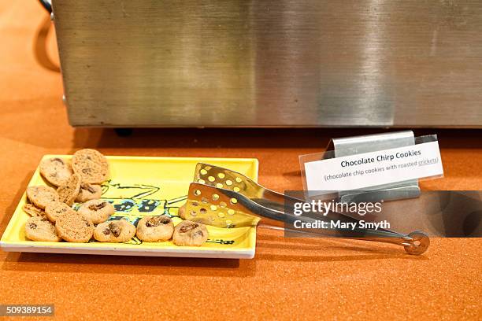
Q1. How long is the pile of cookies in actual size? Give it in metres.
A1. 0.188 m.

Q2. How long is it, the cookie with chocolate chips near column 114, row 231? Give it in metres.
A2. 0.041 m.

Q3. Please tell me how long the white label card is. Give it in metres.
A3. 0.144 m.

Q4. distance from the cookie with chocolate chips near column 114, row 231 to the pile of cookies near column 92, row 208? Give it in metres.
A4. 0.053 m.

